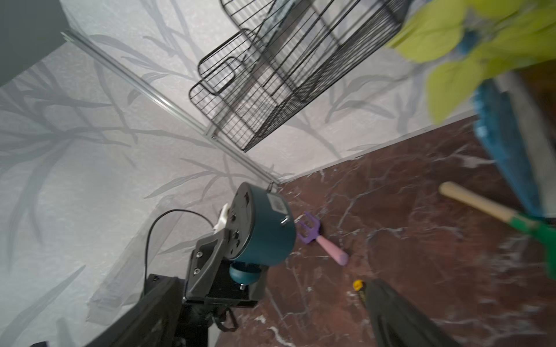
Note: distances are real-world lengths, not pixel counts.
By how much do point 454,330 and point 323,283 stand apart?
231mm

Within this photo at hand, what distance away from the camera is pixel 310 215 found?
1.977 feet

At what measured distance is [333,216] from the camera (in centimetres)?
53.0

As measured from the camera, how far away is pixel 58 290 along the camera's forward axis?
0.559m

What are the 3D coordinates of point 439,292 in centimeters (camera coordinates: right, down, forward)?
(24.1, 15.8, 27.9)

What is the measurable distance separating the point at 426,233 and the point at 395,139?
10.02 inches

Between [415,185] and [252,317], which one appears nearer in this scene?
[415,185]

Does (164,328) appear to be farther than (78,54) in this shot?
No

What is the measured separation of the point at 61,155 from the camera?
0.618 metres

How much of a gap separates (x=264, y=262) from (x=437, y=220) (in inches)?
12.27

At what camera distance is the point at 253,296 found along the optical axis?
0.257 meters

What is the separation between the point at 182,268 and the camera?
0.726m

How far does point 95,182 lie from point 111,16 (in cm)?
47.6

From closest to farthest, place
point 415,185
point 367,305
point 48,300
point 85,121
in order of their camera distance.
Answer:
point 367,305, point 415,185, point 48,300, point 85,121

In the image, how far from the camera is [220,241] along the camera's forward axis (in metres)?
0.218

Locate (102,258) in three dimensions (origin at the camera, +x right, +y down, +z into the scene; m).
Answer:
(-0.536, 0.251, 0.621)

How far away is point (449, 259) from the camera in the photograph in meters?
0.289

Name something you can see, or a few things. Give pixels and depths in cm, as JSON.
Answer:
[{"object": "alarm", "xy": [264, 231], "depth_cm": 18.9}, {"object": "purple-pink fork", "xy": [325, 243], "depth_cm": 47.6}, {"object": "black-and-yellow screwdriver", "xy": [358, 285], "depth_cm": 35.8}]
